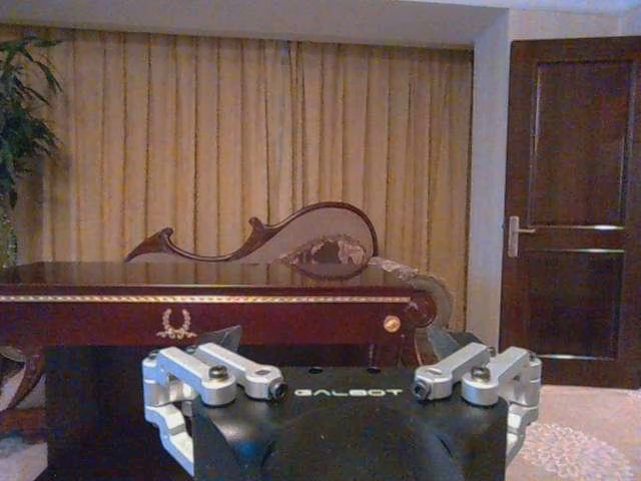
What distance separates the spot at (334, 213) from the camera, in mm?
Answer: 2543 mm
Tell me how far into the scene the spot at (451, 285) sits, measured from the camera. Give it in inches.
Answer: 124.8 in
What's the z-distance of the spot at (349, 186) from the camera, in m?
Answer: 3.093 m
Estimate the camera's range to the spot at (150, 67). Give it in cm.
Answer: 289.2 cm
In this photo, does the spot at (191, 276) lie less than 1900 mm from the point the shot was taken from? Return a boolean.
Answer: true
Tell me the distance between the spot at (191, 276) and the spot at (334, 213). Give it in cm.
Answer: 155.0 cm
